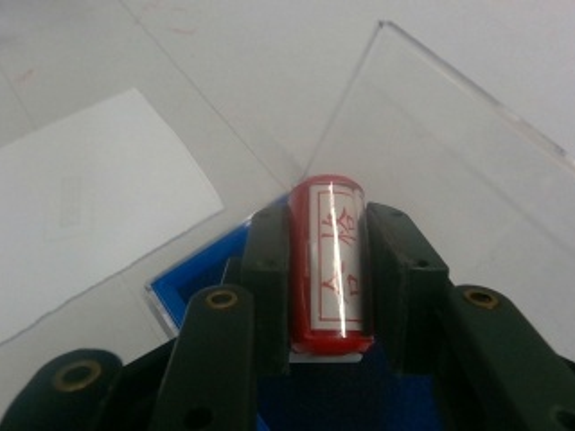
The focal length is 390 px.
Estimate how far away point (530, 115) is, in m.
0.24
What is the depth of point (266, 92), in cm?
24.3
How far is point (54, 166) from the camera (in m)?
0.21
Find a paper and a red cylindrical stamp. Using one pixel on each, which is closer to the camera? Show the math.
Paper: at (36, 219), depth ≈ 19.3 cm
Red cylindrical stamp: at (331, 331), depth ≈ 8.6 cm
Compare the depths: 8.6 < 19.3
Closer to the camera: red cylindrical stamp
